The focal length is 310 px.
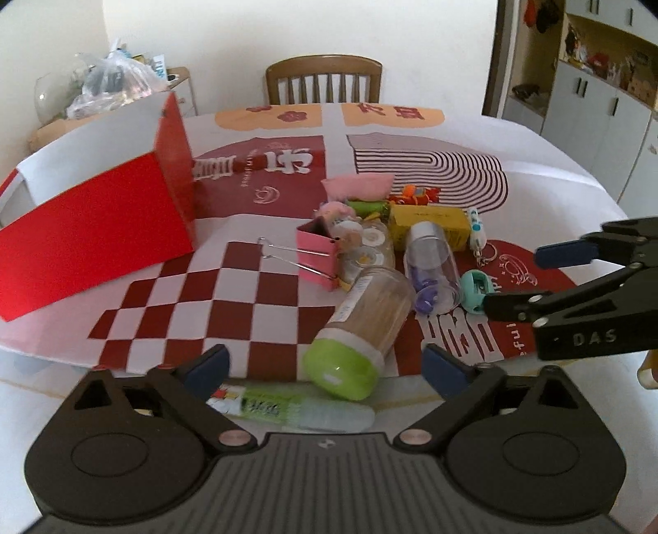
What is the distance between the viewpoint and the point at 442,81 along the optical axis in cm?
105.4

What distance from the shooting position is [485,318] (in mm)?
216

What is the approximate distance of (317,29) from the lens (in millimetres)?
884

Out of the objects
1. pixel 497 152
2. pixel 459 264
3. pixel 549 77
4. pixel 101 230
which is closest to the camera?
pixel 101 230

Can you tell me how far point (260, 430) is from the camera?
0.16 meters

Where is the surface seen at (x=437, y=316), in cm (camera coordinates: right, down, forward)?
(8.4, 3.2, 22.1)

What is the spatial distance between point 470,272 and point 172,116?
0.33 meters

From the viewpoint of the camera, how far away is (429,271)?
0.716 ft

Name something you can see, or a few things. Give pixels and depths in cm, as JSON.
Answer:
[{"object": "bench", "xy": [555, 164], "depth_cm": 40.6}, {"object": "green-lidded jar", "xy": [360, 331], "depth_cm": 16.5}, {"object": "glue pen", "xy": [288, 407], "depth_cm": 16.2}]

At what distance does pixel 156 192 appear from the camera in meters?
0.20

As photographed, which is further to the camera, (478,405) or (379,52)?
(379,52)

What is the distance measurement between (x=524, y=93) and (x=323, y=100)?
2.28 m

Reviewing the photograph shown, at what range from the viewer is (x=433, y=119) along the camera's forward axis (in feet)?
1.68

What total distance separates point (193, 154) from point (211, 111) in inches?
34.28

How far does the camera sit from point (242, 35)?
870mm

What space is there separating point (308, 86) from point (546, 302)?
47.34 inches

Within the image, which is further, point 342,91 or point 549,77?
point 549,77

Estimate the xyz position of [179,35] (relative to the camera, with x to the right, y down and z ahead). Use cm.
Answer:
(-56.4, -91.8, 81.5)
